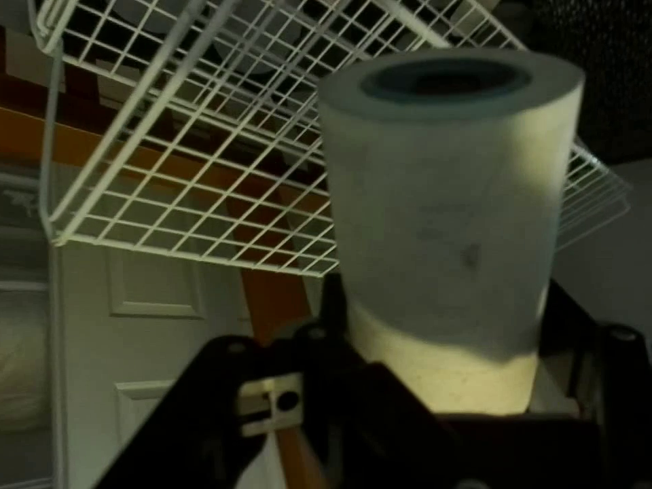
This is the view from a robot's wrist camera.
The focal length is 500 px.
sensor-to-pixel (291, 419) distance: 11.9 cm
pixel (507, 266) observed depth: 11.8 cm
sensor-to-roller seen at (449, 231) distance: 11.0 cm
